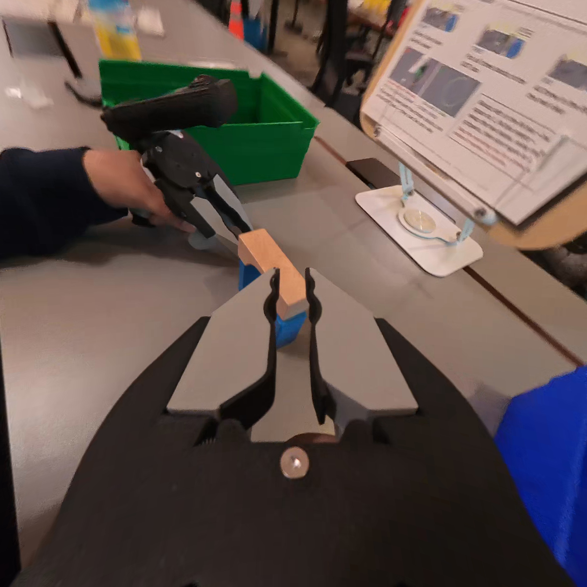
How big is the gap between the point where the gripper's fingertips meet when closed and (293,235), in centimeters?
24.9

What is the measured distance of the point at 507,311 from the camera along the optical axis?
38.5 centimetres

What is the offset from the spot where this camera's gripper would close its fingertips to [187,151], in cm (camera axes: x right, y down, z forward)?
(-11.3, -13.9, 11.3)

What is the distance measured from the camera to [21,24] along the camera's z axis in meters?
0.633

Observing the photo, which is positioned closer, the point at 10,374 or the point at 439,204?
the point at 10,374

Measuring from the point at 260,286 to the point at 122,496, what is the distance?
0.269 feet

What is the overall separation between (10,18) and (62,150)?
0.859m

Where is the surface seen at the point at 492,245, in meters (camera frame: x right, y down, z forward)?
(0.394, -0.096, 0.488)

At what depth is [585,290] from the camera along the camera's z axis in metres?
1.747

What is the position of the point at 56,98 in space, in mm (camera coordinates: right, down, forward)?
(-454, -372, 471)

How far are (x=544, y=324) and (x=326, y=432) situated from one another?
1.307ft

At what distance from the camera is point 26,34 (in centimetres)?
60.5

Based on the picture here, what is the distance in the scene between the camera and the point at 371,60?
5.216 ft

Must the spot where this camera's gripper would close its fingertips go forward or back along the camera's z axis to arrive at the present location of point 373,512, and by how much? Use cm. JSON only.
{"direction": "back", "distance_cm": 10.9}

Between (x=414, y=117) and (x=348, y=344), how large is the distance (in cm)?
38.9

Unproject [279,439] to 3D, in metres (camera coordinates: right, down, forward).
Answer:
(-0.012, 0.134, 0.226)

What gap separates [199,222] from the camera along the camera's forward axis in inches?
10.33

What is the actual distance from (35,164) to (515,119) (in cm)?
49.3

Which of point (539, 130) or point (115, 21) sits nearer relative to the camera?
point (539, 130)

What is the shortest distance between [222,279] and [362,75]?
4.189 metres

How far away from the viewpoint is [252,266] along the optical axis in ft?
0.846

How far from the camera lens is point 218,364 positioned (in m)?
0.075

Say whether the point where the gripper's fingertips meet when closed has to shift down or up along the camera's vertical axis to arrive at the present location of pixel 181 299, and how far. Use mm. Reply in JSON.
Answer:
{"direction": "down", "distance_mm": 21}

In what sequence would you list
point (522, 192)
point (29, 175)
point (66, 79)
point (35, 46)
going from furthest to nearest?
point (35, 46)
point (66, 79)
point (522, 192)
point (29, 175)

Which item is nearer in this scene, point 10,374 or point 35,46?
point 10,374

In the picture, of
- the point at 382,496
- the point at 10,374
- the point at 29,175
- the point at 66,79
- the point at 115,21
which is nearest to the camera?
the point at 382,496

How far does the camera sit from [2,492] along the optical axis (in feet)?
0.592
